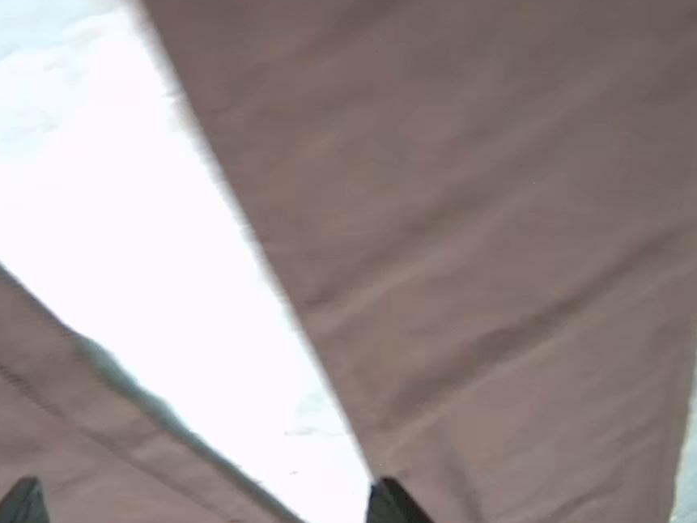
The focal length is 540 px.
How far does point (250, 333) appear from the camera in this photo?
0.23m

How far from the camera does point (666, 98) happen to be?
0.877ft

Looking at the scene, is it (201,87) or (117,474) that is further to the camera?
(117,474)

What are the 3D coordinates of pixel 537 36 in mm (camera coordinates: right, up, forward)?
(64, 76, 210)

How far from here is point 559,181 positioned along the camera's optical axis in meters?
0.27

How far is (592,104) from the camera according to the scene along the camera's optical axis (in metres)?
0.25

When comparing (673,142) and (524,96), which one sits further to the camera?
(673,142)

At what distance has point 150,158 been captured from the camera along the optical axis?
0.16 metres

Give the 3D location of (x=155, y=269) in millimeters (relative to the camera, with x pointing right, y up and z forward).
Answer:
(-69, -3, 184)

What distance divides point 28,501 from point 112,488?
183 mm

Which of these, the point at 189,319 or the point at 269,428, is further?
the point at 269,428

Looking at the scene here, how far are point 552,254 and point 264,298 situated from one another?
0.493 ft

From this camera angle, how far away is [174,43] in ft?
0.47

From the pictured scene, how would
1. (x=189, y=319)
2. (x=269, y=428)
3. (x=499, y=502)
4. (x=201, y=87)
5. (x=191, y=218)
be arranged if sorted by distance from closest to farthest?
1. (x=201, y=87)
2. (x=191, y=218)
3. (x=189, y=319)
4. (x=269, y=428)
5. (x=499, y=502)

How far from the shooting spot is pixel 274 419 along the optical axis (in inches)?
10.60

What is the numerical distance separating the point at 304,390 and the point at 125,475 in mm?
90

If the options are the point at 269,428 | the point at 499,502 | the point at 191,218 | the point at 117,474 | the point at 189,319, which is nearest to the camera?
the point at 191,218

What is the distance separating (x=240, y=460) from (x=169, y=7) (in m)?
0.21

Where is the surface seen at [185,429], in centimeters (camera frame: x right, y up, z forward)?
(-7.4, -7.0, 24.3)

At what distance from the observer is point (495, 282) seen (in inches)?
11.35

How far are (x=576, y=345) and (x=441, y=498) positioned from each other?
0.13 metres

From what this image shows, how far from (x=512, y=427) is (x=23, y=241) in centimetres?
32.3

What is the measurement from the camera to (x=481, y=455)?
39.4 cm
